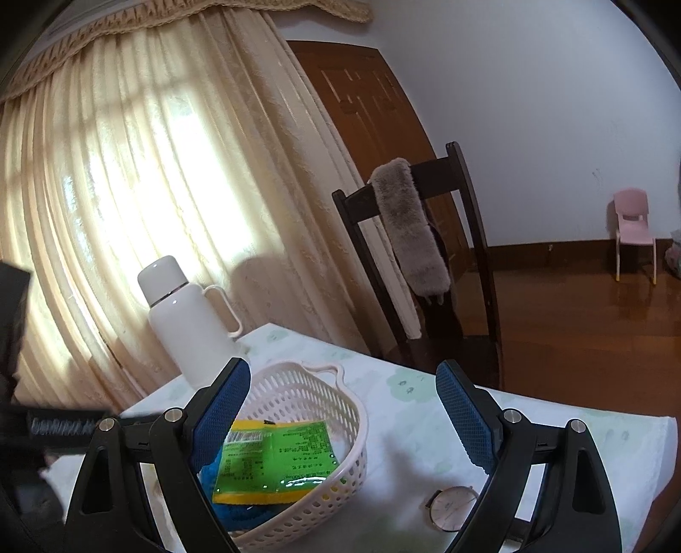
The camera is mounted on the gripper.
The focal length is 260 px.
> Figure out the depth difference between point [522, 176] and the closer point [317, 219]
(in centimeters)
24 centimetres
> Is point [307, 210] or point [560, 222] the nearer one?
Point [307, 210]
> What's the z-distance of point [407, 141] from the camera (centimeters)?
167 centimetres
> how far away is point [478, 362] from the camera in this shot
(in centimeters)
62 centimetres
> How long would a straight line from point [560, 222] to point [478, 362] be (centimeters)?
155 centimetres
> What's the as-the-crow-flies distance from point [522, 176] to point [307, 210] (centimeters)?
154 centimetres
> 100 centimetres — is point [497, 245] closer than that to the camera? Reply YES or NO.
NO
